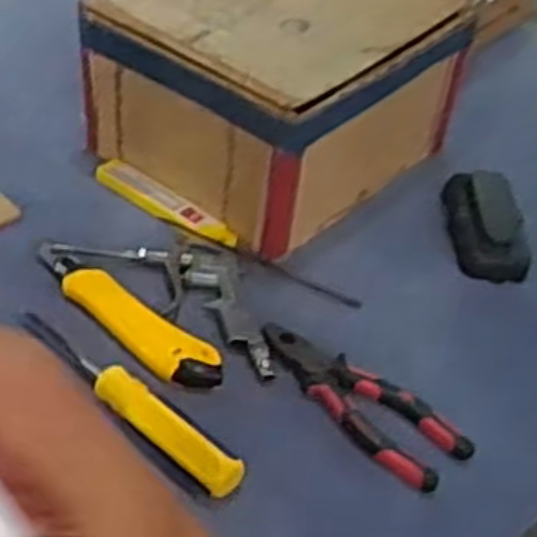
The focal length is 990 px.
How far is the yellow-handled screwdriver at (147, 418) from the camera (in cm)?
63.5
